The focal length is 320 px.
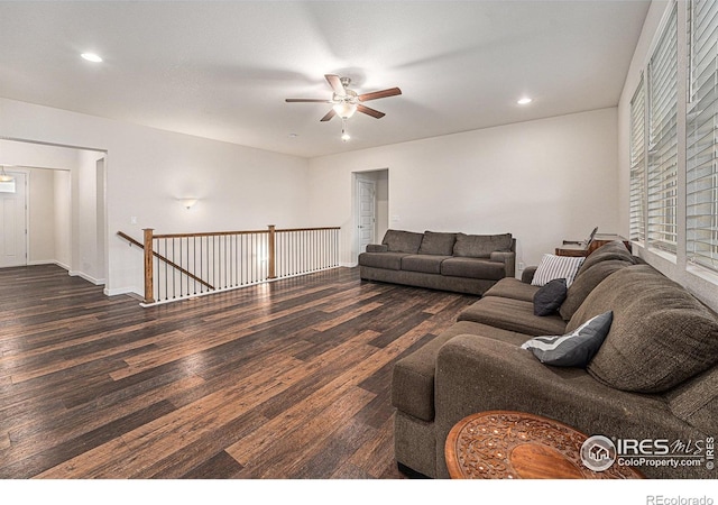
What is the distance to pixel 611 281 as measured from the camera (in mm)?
1783

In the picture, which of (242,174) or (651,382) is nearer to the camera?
(651,382)

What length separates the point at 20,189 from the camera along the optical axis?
7879 mm

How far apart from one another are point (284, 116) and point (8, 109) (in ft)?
11.1

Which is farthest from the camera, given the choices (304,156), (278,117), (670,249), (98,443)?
(304,156)

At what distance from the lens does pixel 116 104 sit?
432cm

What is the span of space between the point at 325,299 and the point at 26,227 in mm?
8456

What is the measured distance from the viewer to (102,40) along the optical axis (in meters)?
2.79

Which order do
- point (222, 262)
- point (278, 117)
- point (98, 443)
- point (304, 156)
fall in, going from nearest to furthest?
point (98, 443)
point (278, 117)
point (222, 262)
point (304, 156)

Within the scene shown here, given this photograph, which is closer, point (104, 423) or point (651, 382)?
point (651, 382)

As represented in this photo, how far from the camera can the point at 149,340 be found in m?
3.13

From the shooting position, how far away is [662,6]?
2096 mm

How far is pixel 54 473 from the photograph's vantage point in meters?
1.51

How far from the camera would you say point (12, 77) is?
348 cm

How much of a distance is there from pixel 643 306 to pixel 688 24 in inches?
58.6

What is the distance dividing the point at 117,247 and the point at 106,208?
62cm

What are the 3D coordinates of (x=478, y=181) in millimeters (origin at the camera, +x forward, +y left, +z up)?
(5809, -2141, 1277)

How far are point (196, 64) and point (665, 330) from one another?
13.2 feet

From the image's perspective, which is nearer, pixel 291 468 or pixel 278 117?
pixel 291 468

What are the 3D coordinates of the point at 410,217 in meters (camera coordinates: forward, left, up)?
(6.71, -1.06, 0.73)

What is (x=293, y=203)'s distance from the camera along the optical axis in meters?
7.95

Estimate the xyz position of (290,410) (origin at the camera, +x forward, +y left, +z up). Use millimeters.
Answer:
(2004, 427, -974)

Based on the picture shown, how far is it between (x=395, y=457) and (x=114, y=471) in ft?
4.31
